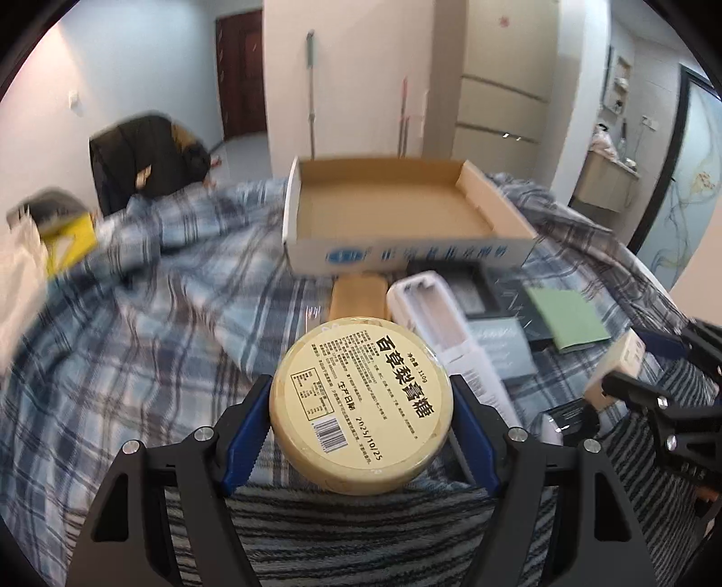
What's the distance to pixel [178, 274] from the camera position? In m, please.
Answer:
0.207 m
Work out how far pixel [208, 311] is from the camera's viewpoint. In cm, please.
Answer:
18.1 cm
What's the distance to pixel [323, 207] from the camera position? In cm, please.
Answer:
30.8 cm
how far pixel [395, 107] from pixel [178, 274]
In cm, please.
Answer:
162.0 cm
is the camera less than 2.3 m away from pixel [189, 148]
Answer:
yes
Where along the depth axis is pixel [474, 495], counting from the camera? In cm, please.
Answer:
10.7 cm
